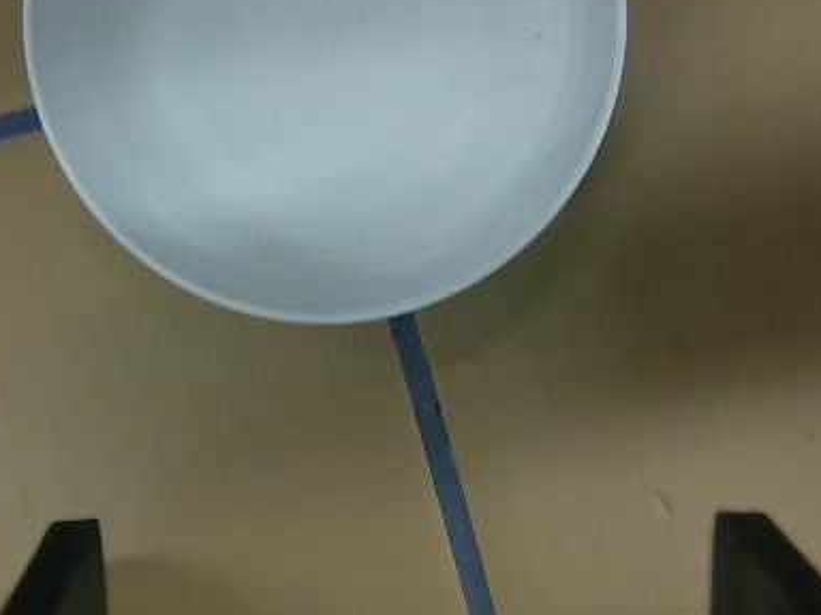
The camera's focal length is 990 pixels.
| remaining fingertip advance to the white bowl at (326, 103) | 196 mm |
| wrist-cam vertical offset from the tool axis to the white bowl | up 63 mm |
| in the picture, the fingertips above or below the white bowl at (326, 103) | below |
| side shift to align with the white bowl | left 13 mm |
